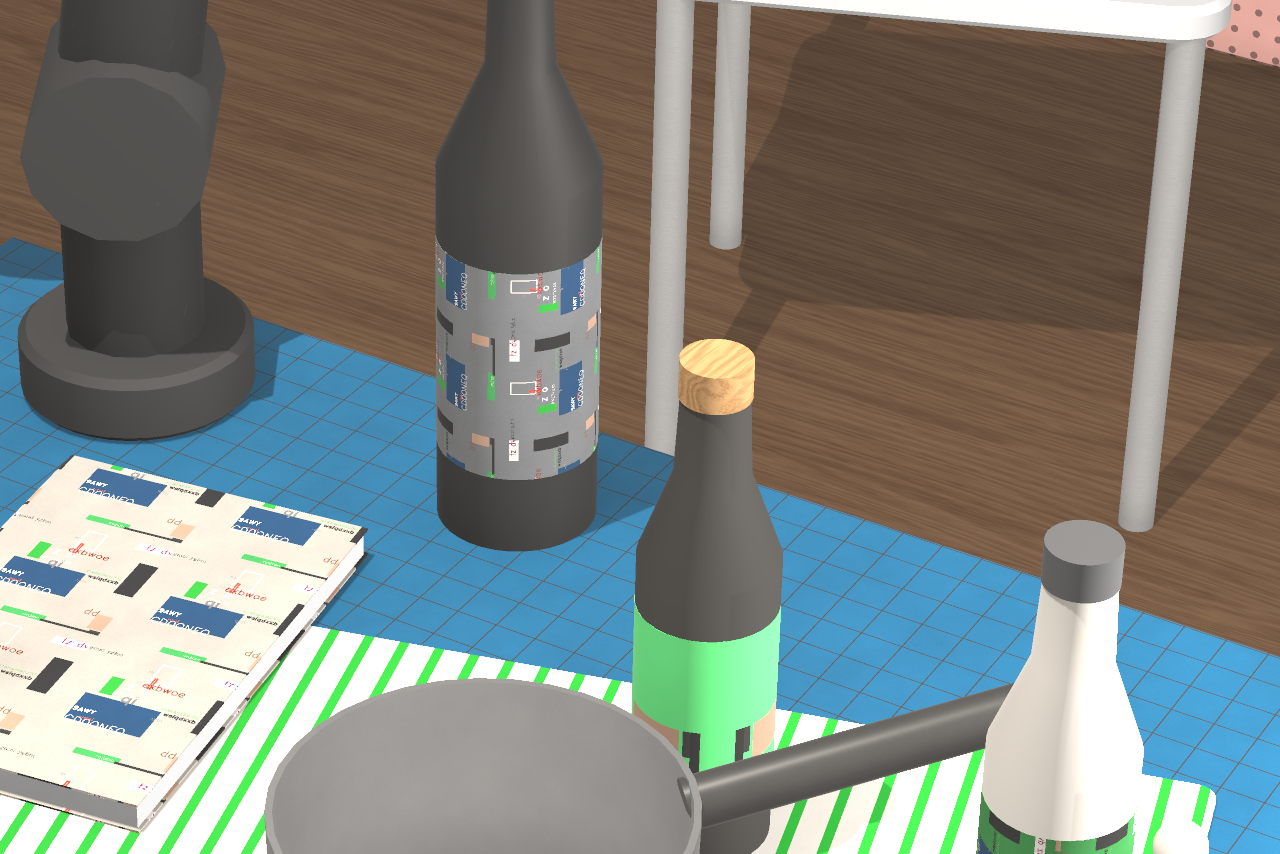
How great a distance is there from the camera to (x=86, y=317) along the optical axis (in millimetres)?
1966

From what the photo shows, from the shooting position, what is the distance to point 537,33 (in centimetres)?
178.2

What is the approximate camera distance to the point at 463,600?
73.43 inches

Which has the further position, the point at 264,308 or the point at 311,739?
the point at 264,308

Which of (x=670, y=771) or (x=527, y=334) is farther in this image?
(x=527, y=334)

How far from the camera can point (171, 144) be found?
1892mm

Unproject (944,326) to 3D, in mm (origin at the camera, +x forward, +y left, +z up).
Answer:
(3466, -260, 86)

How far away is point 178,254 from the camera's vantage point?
1953mm

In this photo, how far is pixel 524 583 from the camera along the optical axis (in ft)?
6.161

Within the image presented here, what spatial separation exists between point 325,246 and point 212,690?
180.6 cm

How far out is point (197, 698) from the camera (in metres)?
1.769

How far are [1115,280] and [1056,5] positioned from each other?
60.7 centimetres

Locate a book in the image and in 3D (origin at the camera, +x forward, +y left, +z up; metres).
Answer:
(144, 629), at (1.811, 0.221, -0.090)

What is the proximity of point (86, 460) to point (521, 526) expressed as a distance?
0.696 feet

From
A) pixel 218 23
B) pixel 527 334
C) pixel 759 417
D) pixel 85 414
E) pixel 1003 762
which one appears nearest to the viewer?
pixel 1003 762

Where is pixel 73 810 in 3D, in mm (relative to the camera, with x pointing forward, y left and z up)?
(1722, 240, -163)

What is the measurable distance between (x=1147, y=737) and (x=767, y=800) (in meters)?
0.259

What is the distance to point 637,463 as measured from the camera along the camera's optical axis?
6.450 ft
